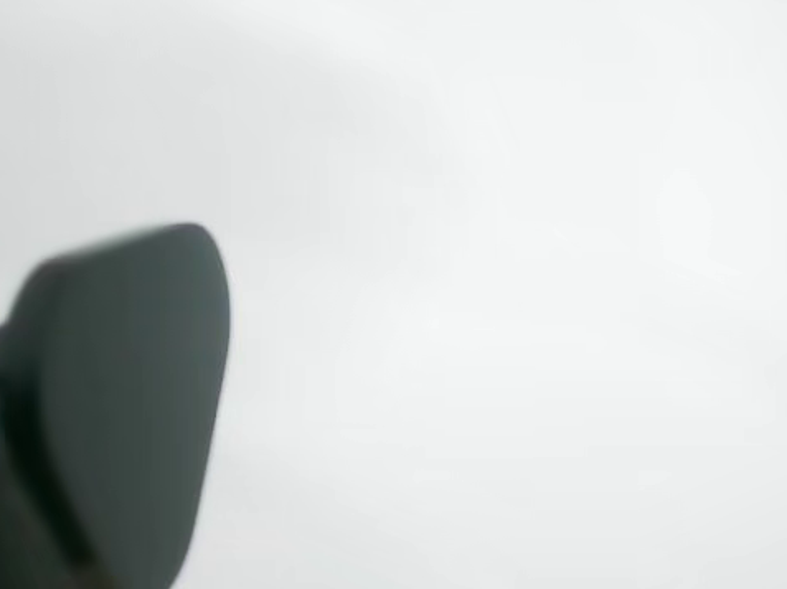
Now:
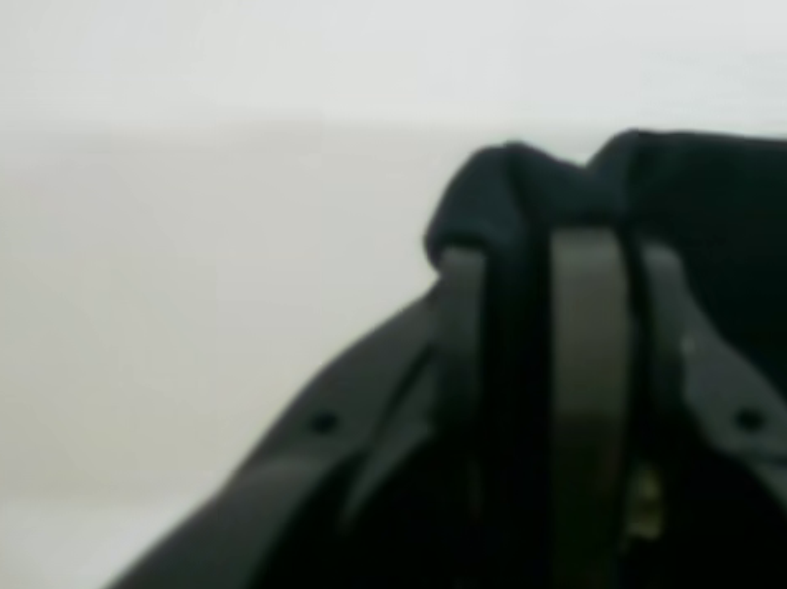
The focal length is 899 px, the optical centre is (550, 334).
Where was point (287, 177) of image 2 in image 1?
out of view
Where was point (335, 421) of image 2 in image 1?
on the gripper
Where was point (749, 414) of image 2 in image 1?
on the gripper
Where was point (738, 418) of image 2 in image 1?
on the gripper
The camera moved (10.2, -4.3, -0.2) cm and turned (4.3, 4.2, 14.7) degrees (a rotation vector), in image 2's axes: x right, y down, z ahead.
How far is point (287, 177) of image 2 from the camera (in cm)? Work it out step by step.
Same point in image 1: out of view, so can't triangulate
Depth by eye ≈ 18.3 cm
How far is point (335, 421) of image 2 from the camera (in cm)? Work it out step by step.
Same point in image 1: it moves with the camera, so can't triangulate
Depth by eye ≈ 8.8 cm
